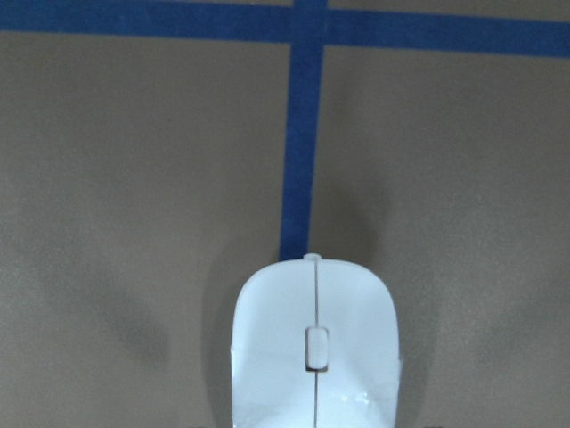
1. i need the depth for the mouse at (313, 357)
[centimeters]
13.5 centimeters
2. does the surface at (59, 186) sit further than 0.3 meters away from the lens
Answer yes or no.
no
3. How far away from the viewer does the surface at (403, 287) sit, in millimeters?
151 millimeters
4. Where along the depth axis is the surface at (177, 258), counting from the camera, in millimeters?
146 millimeters
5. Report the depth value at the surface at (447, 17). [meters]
0.121 meters
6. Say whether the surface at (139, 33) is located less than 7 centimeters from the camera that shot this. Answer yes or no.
no
